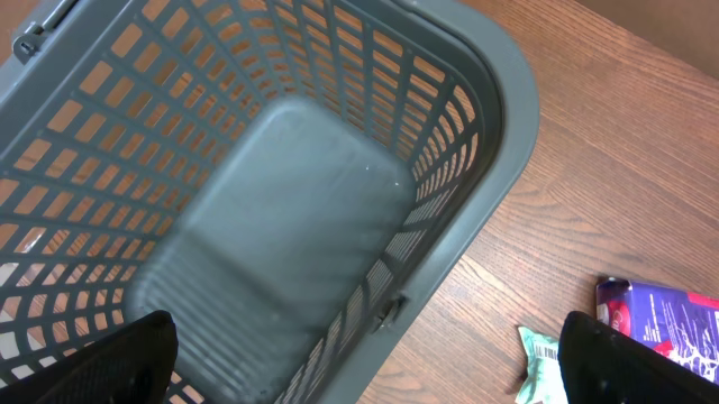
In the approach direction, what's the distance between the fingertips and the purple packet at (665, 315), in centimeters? 21.9
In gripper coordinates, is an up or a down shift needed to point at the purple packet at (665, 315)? down
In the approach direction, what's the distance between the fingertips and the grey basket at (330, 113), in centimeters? 40.1
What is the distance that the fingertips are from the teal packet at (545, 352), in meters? 0.047
